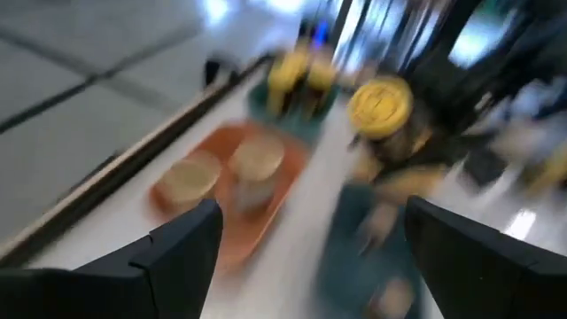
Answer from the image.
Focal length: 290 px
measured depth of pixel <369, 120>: 28.3 cm
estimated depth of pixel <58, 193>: 124.6 cm
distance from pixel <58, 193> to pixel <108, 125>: 47.5 cm
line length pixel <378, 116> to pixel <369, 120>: 0.9 cm
